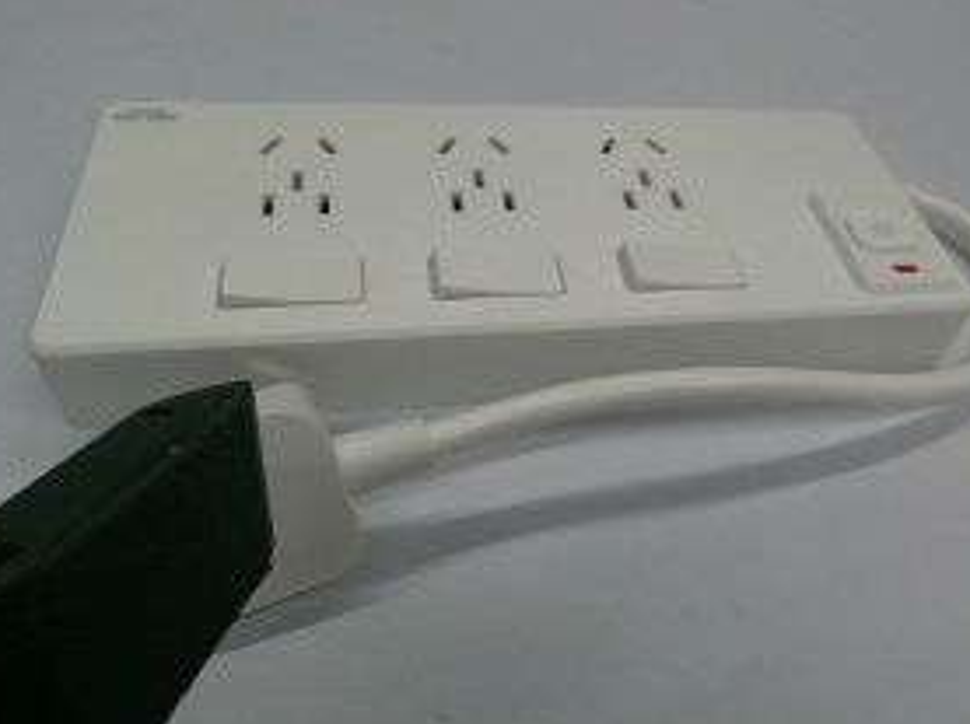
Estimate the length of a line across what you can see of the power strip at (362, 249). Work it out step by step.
Physical span ≈ 20.9 cm
Edge pixels: (53, 269), (916, 215)
Span in the image = √((916 − 53)² + (269 − 215)²) = 865 px
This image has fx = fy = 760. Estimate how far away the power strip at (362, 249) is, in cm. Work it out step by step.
Distance = focal length × physical span ÷ span in the image = 760 × 20.9 ÷ 865 = 18.4 cm
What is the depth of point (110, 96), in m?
0.235
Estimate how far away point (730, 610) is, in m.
0.158
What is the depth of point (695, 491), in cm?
17.4
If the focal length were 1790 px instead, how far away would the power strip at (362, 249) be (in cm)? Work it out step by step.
Distance = focal length × physical span ÷ span in the image = 1790 × 20.9 ÷ 865 = 43.2 cm
